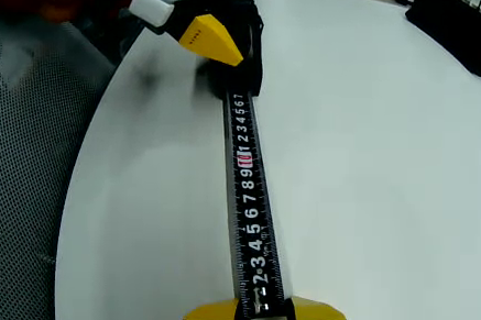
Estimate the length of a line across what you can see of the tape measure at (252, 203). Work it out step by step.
Real size ~ 2.4 cm
Edges: (230, 207), (269, 201)
Apparent size = sqrt((269 - 230)**2 + (207 - 201)**2) = 39 px
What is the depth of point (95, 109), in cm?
23.7
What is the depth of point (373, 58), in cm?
23.9
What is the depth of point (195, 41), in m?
0.141
